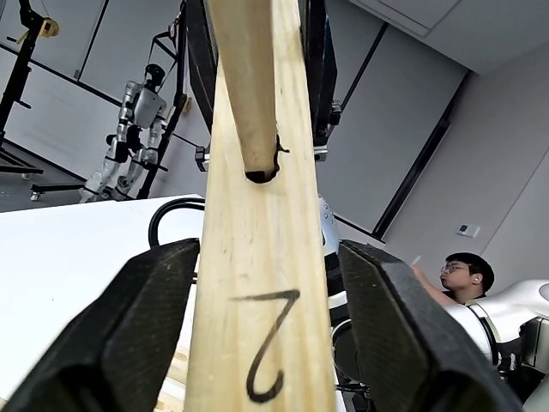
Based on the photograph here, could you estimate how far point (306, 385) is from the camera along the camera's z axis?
7.2 centimetres

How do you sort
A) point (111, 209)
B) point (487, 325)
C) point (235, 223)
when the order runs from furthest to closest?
point (111, 209) → point (487, 325) → point (235, 223)

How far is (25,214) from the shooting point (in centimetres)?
49.8

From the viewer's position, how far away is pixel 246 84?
64mm

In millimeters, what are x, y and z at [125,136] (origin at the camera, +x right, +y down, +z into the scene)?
(-1001, -593, 1758)

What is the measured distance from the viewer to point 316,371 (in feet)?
0.242

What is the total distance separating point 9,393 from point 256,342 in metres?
0.308

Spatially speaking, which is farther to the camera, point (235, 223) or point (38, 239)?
point (38, 239)

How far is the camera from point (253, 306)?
7.9 cm

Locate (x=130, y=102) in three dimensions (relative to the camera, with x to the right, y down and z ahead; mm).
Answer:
(-924, -788, 1680)

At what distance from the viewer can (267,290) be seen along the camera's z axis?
0.081 metres

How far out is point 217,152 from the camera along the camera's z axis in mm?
104

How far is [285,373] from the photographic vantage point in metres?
0.073

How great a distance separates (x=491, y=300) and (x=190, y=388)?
0.317 meters

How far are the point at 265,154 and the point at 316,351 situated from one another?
6.5 centimetres

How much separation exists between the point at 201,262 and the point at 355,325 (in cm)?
5.5

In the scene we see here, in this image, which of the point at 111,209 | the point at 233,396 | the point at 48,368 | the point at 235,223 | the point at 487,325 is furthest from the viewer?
the point at 111,209

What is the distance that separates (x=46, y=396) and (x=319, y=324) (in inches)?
2.49

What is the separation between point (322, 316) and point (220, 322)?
3.1 cm

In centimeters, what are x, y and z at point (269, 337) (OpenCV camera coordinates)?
(-0.1, 3.3, 7.6)

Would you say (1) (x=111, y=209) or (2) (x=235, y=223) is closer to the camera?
(2) (x=235, y=223)

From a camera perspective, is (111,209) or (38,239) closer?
(38,239)

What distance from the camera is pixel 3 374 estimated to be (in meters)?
0.240
